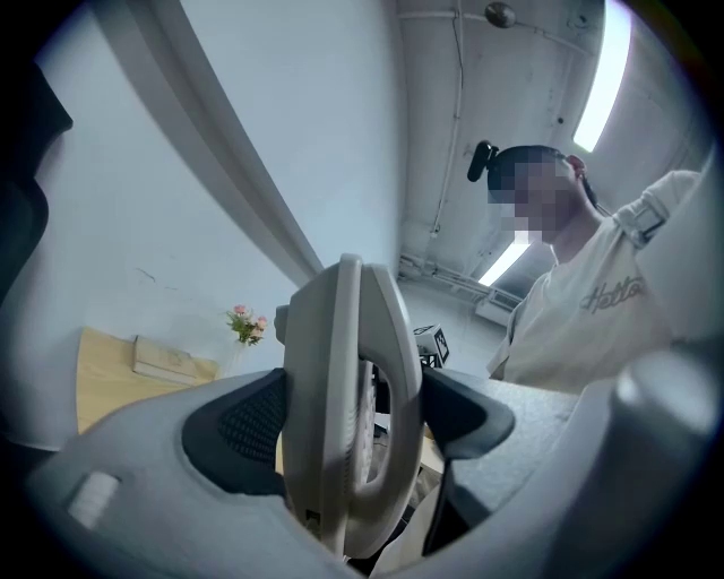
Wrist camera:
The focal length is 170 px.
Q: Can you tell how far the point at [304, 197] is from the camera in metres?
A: Roughly 0.67 metres.
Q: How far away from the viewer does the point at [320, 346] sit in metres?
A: Roughly 0.07 metres.
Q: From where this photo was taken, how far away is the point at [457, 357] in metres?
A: Roughly 2.90 metres.
